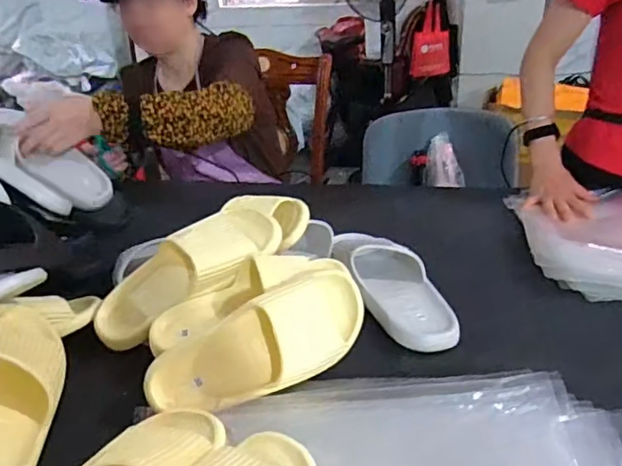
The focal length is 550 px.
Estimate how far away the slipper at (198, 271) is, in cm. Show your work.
Edge pixels: (96, 333), (267, 215)
Physical size across the line of sight ≈ 25.8 cm
Size in pixels = √((267 − 96)² + (333 − 215)²) = 208 px
Distance from the camera = focal length × physical size ÷ size in pixels = 550 × 25.8 ÷ 208 = 68.2 cm
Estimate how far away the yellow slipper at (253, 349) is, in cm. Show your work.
Edge pixels: (148, 402), (361, 295)
Physical size across the line of sight ≈ 25.4 cm
Size in pixels = √((361 − 148)² + (402 − 295)²) = 238 px
Distance from the camera = focal length × physical size ÷ size in pixels = 550 × 25.4 ÷ 238 = 58.7 cm
